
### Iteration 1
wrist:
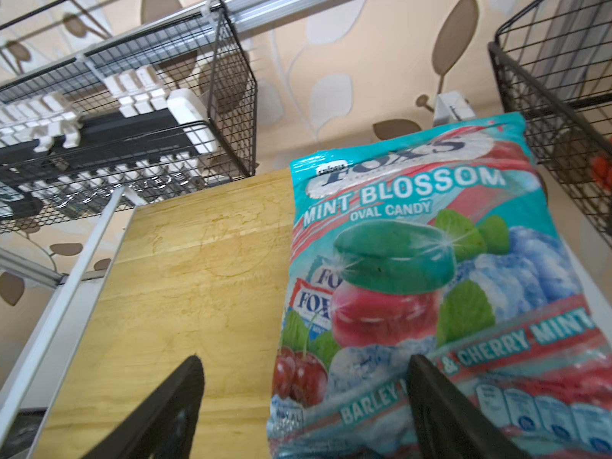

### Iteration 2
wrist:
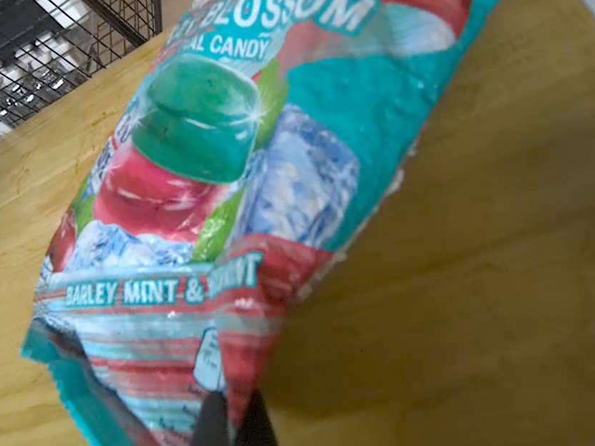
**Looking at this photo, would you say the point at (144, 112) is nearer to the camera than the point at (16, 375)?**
yes

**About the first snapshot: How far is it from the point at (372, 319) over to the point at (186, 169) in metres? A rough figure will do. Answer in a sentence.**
Between the point at (372, 319) and the point at (186, 169), the distance is 0.22 m.

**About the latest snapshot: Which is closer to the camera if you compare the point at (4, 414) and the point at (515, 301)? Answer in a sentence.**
Weighing the point at (4, 414) against the point at (515, 301) for camera distance, the nearer is the point at (515, 301).

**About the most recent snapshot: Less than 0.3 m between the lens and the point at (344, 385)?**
yes

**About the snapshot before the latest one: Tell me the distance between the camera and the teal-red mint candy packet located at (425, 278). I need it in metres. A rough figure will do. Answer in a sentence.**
From the look of it, the teal-red mint candy packet located at (425, 278) is 0.10 m from the camera.

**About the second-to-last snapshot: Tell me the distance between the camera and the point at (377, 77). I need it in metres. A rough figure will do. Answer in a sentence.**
The estimated depth of the point at (377, 77) from the camera is 0.35 m.

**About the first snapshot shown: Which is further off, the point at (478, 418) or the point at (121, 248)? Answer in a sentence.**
Of the point at (478, 418) and the point at (121, 248), the one farther from the camera is the point at (121, 248).

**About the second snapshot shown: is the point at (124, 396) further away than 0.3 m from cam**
no

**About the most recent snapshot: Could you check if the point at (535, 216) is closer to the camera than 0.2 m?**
yes

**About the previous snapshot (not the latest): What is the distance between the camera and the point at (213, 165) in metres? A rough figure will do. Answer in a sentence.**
The point at (213, 165) is at a depth of 0.24 m.

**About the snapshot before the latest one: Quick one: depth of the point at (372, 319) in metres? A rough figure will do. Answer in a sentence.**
The camera sees the point at (372, 319) at a depth of 0.10 m.

